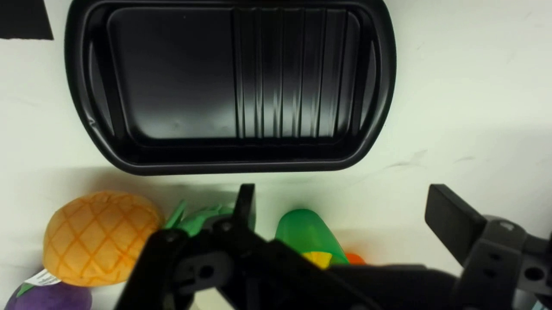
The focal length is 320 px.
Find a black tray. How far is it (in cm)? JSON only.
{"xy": [223, 86], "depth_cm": 28.2}
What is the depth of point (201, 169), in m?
0.281
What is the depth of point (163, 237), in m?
0.105
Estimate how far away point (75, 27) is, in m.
0.234
